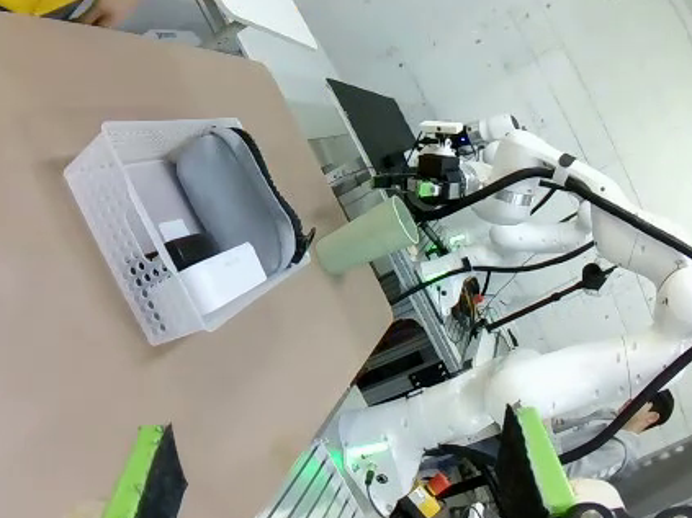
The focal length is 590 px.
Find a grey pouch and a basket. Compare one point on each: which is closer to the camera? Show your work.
Grey pouch: at (234, 196), depth ~ 70.1 cm
Basket: at (121, 177), depth ~ 51.2 cm
Comparison: 51.2 < 70.1
Answer: basket
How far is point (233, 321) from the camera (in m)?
0.693
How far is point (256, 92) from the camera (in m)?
1.076
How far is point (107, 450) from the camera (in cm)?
45.2
